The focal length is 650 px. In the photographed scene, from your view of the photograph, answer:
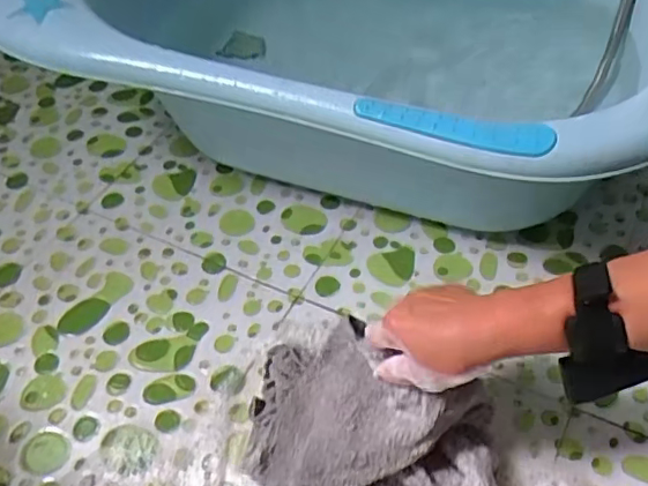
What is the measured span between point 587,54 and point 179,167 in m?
0.534

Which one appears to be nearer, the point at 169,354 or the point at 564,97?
the point at 169,354

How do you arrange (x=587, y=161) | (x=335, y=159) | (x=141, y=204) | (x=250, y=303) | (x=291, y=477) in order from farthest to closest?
(x=141, y=204), (x=250, y=303), (x=335, y=159), (x=291, y=477), (x=587, y=161)

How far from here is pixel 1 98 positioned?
953mm

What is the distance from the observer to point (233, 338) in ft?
2.237

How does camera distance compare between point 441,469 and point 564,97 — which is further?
point 564,97

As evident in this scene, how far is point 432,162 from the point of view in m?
0.534

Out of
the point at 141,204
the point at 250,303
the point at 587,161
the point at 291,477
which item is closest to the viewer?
the point at 587,161

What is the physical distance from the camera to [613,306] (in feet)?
1.297

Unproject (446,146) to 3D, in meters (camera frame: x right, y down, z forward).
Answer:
(0.100, -0.079, 0.519)

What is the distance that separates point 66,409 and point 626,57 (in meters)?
0.736

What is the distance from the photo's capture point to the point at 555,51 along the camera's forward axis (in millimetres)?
791

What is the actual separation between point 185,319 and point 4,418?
7.18 inches

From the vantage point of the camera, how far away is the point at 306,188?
773 millimetres

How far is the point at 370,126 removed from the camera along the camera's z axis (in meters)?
0.547

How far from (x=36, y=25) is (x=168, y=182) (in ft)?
0.727

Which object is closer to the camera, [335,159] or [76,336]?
[335,159]

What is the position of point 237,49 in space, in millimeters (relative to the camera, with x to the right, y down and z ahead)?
(-108, -250, 862)

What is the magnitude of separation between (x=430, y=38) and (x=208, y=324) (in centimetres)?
54.6

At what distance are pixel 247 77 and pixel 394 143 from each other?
0.151 metres

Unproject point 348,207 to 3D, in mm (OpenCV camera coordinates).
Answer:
(31, -42, 765)

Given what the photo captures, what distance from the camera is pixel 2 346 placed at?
71.1cm

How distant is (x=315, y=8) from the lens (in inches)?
37.81
